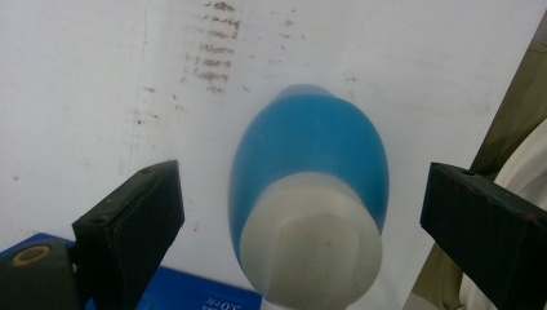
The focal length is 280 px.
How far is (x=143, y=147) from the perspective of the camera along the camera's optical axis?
10.34 inches

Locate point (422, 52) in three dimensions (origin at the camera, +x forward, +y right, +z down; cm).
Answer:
(22.4, 12.0, -8.3)

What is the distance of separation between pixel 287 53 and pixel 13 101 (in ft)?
0.855

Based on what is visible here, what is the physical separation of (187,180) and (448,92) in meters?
0.241

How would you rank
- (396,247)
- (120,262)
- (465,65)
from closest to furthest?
(120,262) < (465,65) < (396,247)

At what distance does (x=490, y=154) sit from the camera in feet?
1.126

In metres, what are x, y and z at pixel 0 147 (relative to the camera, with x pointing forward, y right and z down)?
(0.275, -0.270, -0.008)

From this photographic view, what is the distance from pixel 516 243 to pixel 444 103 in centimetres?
20.0

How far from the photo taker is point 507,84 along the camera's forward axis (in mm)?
222

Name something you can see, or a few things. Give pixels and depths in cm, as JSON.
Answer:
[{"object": "white cap", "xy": [316, 252], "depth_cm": 5.4}]

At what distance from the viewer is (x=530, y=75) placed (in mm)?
296

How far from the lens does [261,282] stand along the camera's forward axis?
0.062m

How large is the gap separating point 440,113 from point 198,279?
276 mm

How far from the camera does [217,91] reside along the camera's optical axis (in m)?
0.245

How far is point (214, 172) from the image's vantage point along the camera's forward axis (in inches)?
10.34

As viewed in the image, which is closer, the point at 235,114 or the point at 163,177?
the point at 163,177

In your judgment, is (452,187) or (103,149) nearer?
(452,187)

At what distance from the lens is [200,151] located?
259mm
